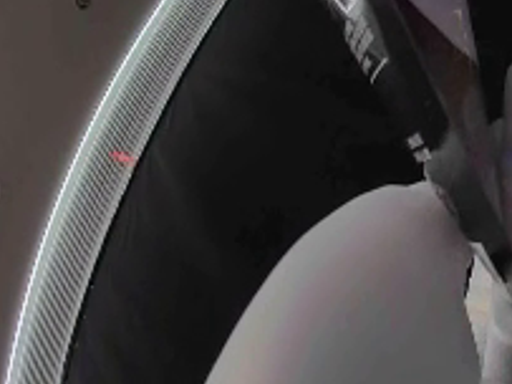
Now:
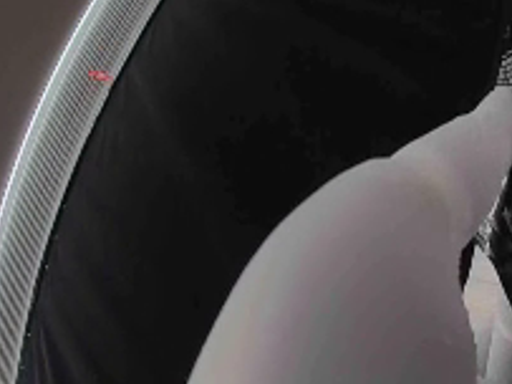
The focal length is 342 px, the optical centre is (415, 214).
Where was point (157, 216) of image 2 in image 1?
[181, 302]
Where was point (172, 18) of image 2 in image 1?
[191, 97]
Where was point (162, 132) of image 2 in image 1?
[184, 216]
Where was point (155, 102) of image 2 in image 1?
[176, 184]
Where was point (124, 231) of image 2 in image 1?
[150, 316]
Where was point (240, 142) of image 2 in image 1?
[262, 228]
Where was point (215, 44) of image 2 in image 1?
[234, 123]
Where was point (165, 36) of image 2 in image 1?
[185, 115]
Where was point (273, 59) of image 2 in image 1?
[292, 138]
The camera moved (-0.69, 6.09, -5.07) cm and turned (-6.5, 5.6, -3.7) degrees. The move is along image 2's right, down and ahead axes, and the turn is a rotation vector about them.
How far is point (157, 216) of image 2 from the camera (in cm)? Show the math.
Match in image 1: (181, 302)
Lens distortion: too large to triangulate
Estimated depth ≈ 81.8 cm
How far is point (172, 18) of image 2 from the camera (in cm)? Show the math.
Match in image 1: (191, 97)
Lens distortion: too large to triangulate
Estimated depth ≈ 103.7 cm
